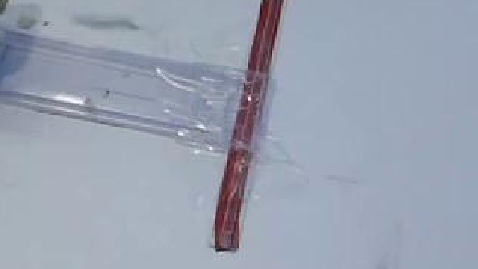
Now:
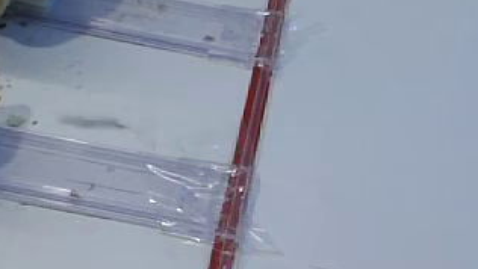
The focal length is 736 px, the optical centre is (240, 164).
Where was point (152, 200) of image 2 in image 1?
[166, 109]
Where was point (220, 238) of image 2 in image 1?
[234, 148]
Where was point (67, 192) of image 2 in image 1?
[82, 101]
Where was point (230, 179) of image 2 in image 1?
[245, 86]
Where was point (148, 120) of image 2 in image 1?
[162, 20]
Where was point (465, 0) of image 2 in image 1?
out of view
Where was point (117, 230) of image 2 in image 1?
[132, 139]
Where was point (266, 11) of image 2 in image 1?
out of view
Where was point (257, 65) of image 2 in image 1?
out of view
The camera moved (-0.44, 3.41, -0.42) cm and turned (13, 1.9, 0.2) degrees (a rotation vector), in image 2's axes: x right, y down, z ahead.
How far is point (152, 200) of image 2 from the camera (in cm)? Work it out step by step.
In image 1: (166, 109)
Lens distortion: small
Without the rotation = (166, 109) rotated by (-13, -1.9, -0.2) degrees = (140, 277)
Parallax in y = 277 - 200 = 77 px
Pixels from centre = 277 - 164 = 113 px
Depth = (focal length · move down - pixels from centre · move ahead) / parallax = (736 · 3.41 - 113 · (-0.42)) / 77 = (2509.76 - (-47.46)) / 77 = 2557.22 / 77 = 33.2 cm
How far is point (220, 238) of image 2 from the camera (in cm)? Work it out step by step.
In image 1: (234, 148)
Lens distortion: small
Without the rotation = (234, 148) rotated by (-13, -1.9, -0.2) degrees = (209, 317)
Parallax in y = 317 - 238 = 79 px
Pixels from centre = 317 - 164 = 153 px
Depth = (focal length · move down - pixels from centre · move ahead) / parallax = (736 · 3.41 - 153 · (-0.42)) / 79 = (2509.76 - (-64.26)) / 79 = 2574.02 / 79 = 32.6 cm
